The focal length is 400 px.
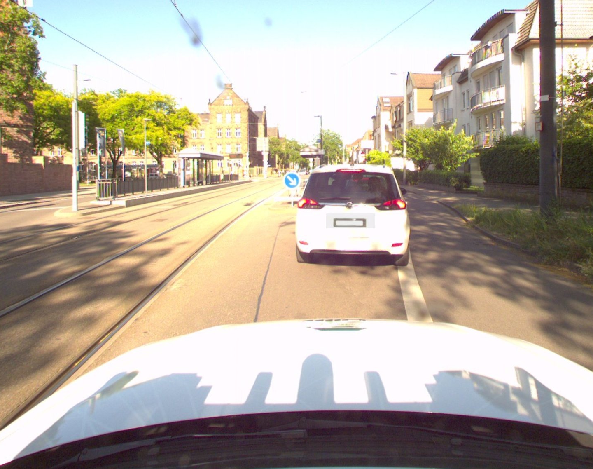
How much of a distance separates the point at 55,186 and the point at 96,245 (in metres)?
28.4

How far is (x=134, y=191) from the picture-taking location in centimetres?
2427

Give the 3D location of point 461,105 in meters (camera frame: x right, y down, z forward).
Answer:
(14.14, -10.78, 31.87)

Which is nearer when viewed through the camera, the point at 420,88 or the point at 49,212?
the point at 49,212

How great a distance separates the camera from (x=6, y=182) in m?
27.0

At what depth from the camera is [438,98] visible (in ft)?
120

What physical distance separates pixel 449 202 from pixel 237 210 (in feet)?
28.8

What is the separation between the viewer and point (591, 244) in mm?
5423

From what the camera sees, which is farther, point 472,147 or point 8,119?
point 8,119

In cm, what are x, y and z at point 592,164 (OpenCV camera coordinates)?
(854, -195, 1066)

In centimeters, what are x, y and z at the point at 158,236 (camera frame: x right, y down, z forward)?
(-332, -1, 1019)

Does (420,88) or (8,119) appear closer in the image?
(8,119)

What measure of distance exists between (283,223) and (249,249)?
3644 mm

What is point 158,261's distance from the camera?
722 cm

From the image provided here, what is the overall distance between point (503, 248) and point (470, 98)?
25.6m

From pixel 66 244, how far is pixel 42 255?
113cm

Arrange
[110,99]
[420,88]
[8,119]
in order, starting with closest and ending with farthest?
1. [8,119]
2. [420,88]
3. [110,99]

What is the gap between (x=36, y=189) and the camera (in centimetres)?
3044

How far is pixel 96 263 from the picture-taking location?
734cm

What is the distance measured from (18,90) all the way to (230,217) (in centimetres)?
2974

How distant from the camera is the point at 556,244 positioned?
6235mm

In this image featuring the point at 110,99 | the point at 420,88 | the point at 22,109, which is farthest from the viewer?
the point at 110,99

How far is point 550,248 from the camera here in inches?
246
